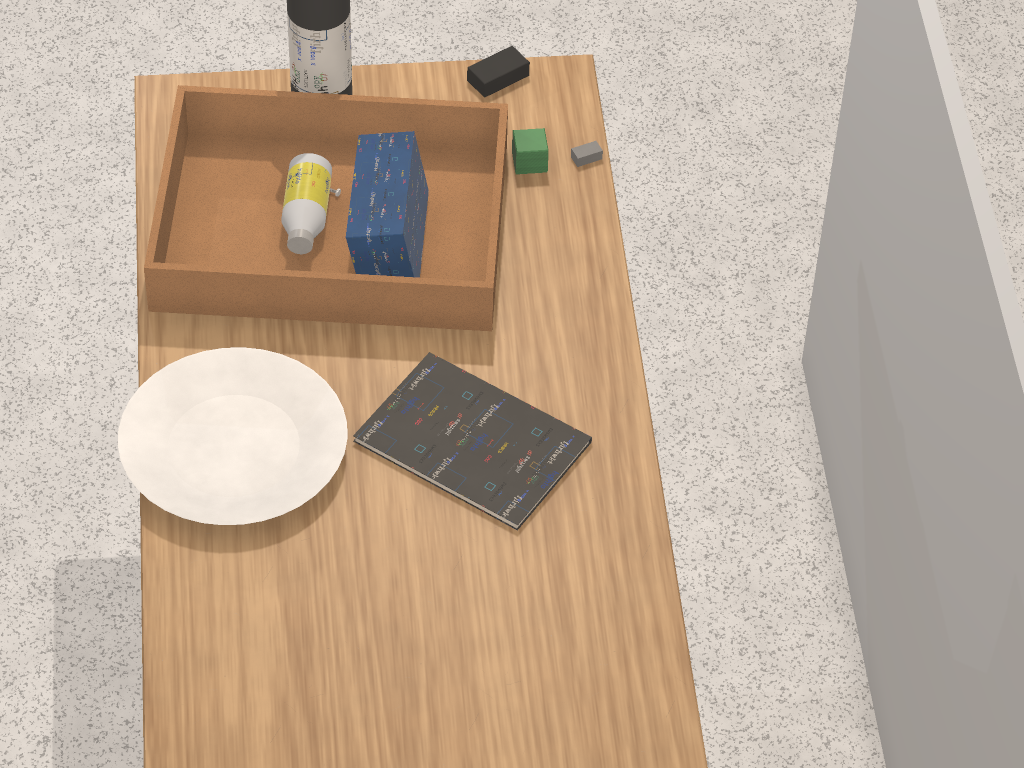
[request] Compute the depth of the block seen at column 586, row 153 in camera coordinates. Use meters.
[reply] 3.53 m
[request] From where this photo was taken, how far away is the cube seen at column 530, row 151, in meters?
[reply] 3.49 m
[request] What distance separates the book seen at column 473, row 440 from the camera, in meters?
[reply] 3.24 m
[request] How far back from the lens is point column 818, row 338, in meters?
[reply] 4.04 m
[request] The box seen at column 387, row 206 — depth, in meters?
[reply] 3.33 m
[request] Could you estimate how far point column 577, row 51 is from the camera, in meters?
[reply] 4.59 m
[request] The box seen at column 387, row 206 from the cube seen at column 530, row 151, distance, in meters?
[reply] 0.24 m
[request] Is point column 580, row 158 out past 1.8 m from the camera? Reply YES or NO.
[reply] YES
